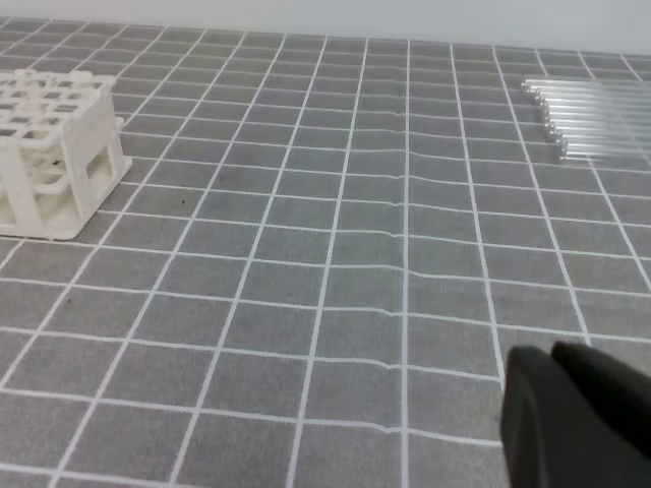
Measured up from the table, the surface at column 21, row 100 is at 2.5 inches.
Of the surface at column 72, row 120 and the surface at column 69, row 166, the surface at column 69, row 166 is lower.
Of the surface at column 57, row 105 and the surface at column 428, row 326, the surface at column 428, row 326 is lower.
